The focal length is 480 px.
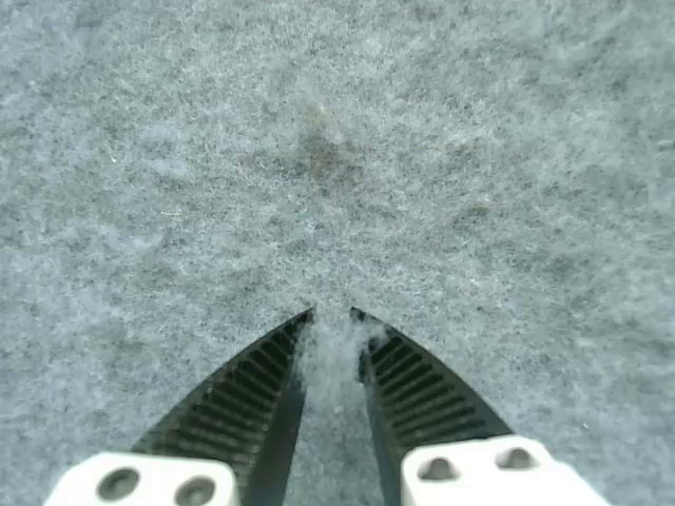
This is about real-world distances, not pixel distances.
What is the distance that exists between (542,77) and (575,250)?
0.051 m

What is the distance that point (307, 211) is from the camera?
14.1cm

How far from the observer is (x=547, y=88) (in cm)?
13.8

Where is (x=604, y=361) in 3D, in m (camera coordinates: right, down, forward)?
(0.072, 0.029, 0.129)

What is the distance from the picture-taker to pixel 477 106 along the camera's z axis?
0.458 feet

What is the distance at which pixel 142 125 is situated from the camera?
149 mm

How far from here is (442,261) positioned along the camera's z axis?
5.35 inches

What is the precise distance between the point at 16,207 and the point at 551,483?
16.2 centimetres

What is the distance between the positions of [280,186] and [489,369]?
80mm

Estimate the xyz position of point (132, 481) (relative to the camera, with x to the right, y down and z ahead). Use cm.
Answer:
(-3.2, 3.5, 7.4)

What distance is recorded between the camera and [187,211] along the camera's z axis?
0.473ft

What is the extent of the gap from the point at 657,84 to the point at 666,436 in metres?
0.097

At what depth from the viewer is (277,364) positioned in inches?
4.44

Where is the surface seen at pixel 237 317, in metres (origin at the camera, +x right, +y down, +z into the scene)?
(-0.029, 0.019, 0.139)

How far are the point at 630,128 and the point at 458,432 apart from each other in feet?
0.342

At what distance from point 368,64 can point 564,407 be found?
0.369ft

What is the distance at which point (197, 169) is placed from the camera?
0.145 m

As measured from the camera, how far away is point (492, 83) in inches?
5.51
